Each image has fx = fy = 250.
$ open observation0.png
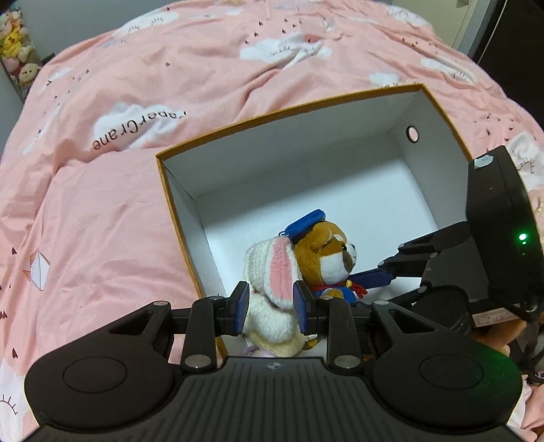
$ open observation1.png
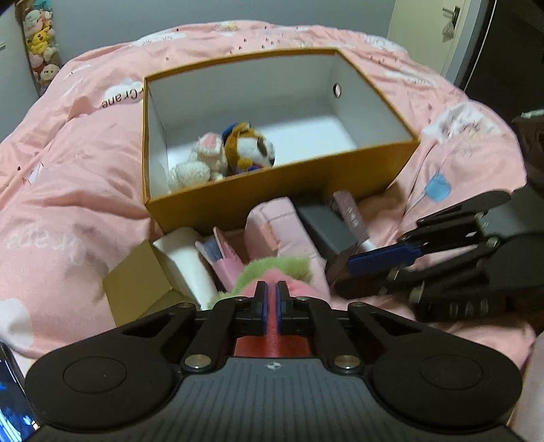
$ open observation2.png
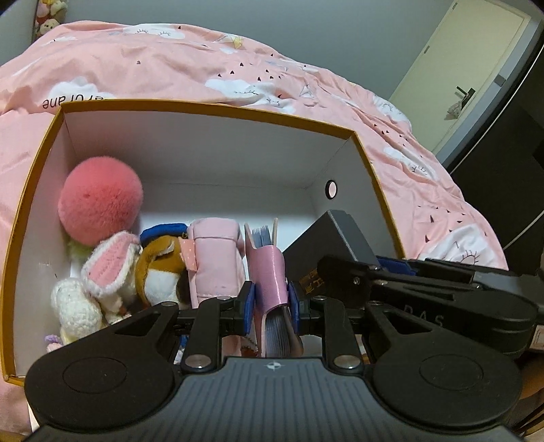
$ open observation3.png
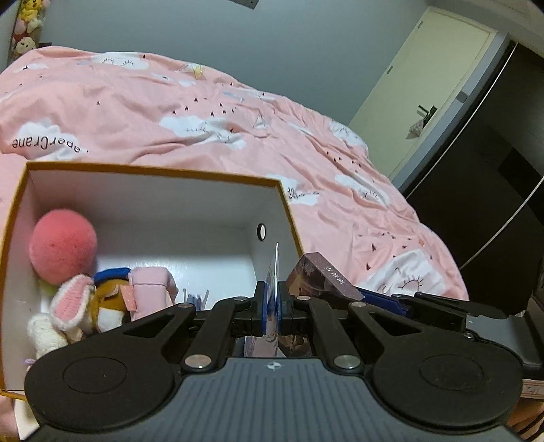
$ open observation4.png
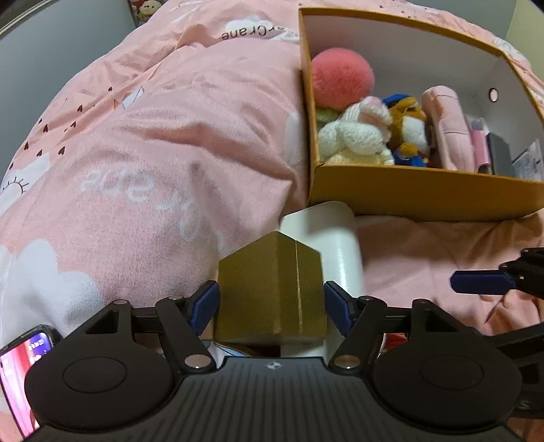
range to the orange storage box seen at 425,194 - 17 centimeters
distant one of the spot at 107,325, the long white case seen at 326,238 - The long white case seen at 326,238
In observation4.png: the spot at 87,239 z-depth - 10 centimeters
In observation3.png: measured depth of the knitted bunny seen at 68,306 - 15 centimeters
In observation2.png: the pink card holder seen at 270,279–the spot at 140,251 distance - 11 centimeters
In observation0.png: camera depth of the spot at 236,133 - 21 centimeters
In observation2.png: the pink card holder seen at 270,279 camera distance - 14 centimeters
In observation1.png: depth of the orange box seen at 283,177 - 22 centimeters
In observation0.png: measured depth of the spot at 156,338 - 7 centimeters
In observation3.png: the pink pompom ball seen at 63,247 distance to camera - 18 centimeters
